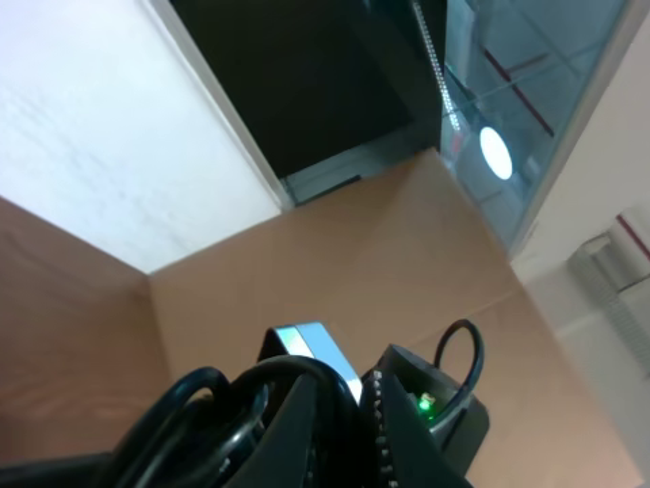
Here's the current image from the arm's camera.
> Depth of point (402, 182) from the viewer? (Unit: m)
1.048
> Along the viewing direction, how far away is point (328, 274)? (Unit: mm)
1003
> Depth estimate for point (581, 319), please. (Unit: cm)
320.1
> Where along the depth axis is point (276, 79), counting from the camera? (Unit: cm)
84.4
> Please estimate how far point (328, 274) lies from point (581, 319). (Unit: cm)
297.3
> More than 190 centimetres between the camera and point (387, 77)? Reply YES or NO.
NO.
